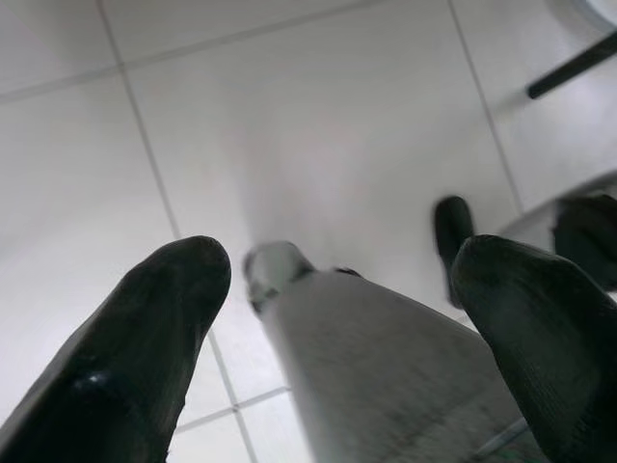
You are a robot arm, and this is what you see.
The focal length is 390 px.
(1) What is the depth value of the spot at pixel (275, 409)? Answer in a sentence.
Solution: The z-distance from the camera to the spot at pixel (275, 409) is 60.0 cm.
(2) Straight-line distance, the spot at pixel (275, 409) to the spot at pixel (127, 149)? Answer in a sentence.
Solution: The distance of the spot at pixel (275, 409) from the spot at pixel (127, 149) is about 44.7 cm.
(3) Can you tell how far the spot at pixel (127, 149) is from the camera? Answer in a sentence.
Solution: The camera sees the spot at pixel (127, 149) at a depth of 56.6 cm.
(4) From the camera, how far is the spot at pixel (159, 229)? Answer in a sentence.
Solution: The distance between the lens and the spot at pixel (159, 229) is 56.6 cm.
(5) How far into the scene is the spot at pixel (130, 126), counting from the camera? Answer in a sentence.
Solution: The camera is separated from the spot at pixel (130, 126) by 56.8 cm.
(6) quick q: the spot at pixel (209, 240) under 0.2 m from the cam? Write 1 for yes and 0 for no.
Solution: 1
